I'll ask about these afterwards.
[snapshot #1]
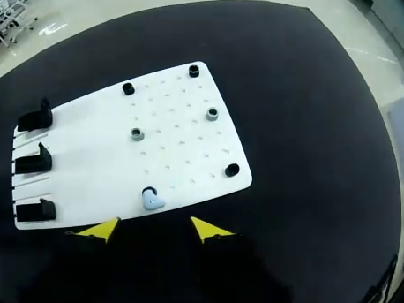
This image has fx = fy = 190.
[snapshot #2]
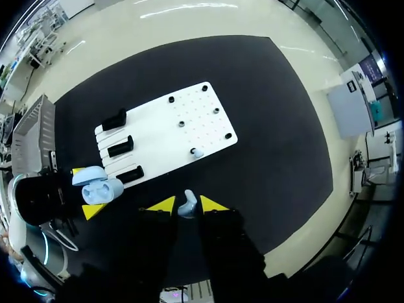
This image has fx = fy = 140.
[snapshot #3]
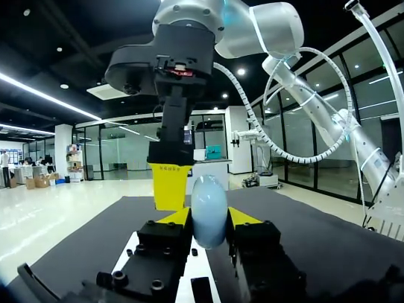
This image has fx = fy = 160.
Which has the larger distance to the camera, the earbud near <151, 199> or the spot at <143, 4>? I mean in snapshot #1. spot at <143, 4>
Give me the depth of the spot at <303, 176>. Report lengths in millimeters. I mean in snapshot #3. 2763
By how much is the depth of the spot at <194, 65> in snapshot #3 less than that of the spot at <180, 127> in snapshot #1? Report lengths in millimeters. 70
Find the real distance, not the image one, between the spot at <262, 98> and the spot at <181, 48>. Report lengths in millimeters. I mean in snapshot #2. 265
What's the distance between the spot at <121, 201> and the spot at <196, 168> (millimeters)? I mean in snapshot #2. 181
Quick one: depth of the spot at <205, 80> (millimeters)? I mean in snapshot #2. 302
